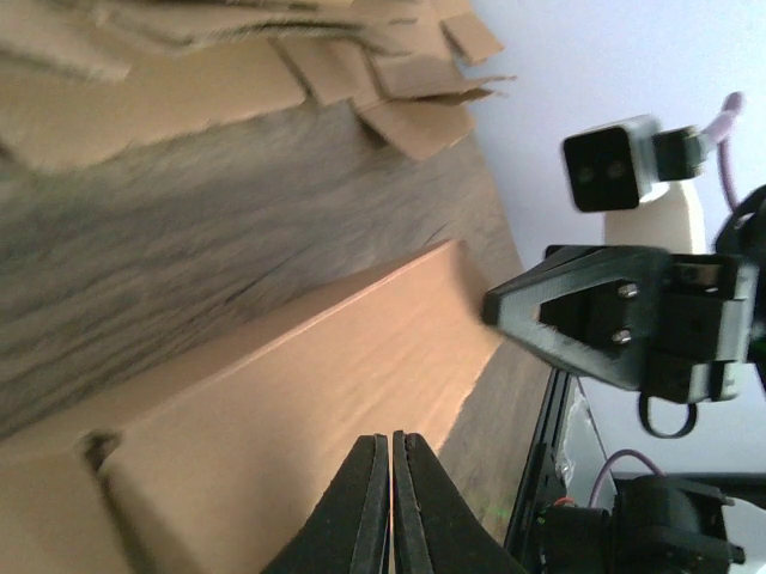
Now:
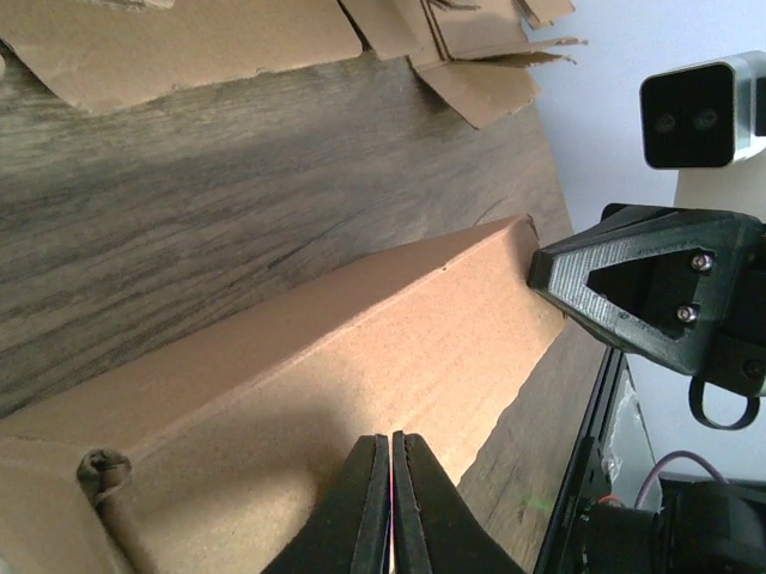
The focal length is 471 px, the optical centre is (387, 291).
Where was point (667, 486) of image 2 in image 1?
[618, 485]
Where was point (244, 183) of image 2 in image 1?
[199, 226]
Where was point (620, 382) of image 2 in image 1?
[570, 388]
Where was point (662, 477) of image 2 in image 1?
[614, 478]
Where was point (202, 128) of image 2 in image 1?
[157, 177]
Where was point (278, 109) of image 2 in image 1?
[228, 155]
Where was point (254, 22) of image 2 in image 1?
[202, 78]
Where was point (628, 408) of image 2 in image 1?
[579, 413]
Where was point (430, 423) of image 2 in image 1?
hidden
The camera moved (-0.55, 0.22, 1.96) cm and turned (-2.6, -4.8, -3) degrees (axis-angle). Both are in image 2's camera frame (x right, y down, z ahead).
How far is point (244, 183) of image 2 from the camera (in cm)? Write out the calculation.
Same point in image 1: (199, 226)
Lens distortion: small
With the camera's turn undone = (199, 226) rotated by (2.6, 4.8, 3) degrees = (246, 198)
Shift in y = 198 − 183 = 15 px
Pixels from centre = 198 − 291 = -93 px
Depth = (focal length × move down − pixels from centre × move ahead) ÷ shift = (471 × 0.22 − (-93) × 1.96) ÷ 15 = (103.62 − (-182.28)) ÷ 15 = 285.9 ÷ 15 = 19.1 cm
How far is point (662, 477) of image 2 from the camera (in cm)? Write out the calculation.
Same point in image 1: (614, 478)
Lens distortion: small
With the camera's turn undone = (614, 478) rotated by (2.6, 4.8, 3) degrees = (650, 474)
Shift in x = 650 − 662 = -12 px
Pixels from centre = 650 − 387 = 263 px
Depth = (focal length × move right − pixels from centre × move ahead) ÷ shift = (471 × (-0.55) − 263 × 1.96) ÷ (-12) = (-259.05 − 515.48) ÷ (-12) = -774.53 ÷ (-12) = 64.5 cm
